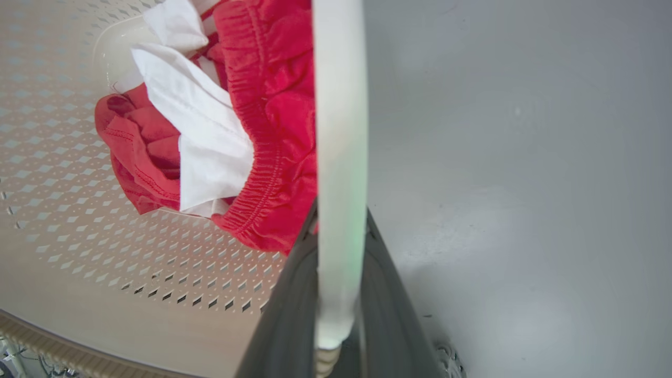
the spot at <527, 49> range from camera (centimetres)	26
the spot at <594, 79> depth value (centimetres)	25
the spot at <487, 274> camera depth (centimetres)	35
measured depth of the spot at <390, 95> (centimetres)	31
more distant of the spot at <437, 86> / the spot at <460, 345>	spot at <460, 345>
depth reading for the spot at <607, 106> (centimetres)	26
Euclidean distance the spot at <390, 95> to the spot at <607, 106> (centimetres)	23
